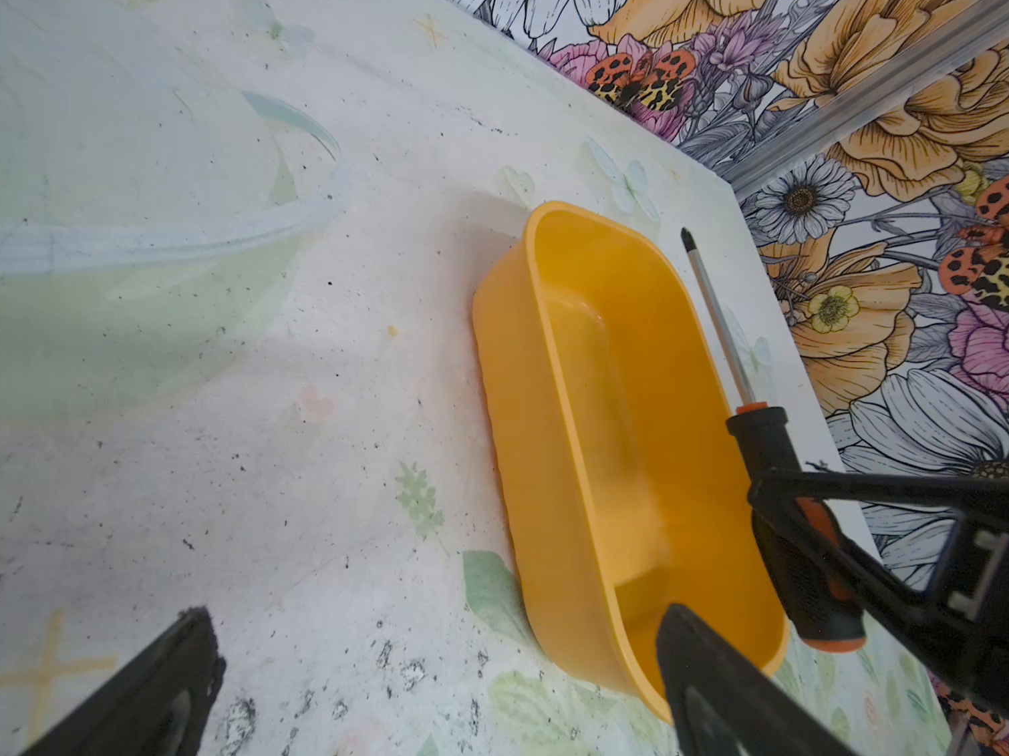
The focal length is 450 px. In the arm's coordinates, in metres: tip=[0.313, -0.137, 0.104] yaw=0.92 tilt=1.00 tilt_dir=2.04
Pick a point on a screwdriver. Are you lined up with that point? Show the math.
Screwdriver: pixel (823, 612)
Spot straight below the gripper: (298, 612)
Gap right in the picture ≈ 0.187 m
Gap up in the picture ≈ -0.002 m
Picture right, in the arm's axes = (cos(yaw), sin(yaw)) = (cos(0.92), sin(0.92)) = (0.606, 0.796)
Picture up, in the arm's axes = (-sin(yaw), cos(yaw)) = (-0.796, 0.606)
Move = gap right × picture right + gap up × picture up = 0.187 × (0.606, 0.796) + (-0.002) × (-0.796, 0.606) = (0.115, 0.148) m
Target = tip + move = (0.313, -0.137) + (0.115, 0.148) = (0.428, 0.011) m
Length of the move = √(0.115² + 0.148²) = 0.187 m
Lined up (within 0.02 m)? 0.187 ≥ 0.02, so no
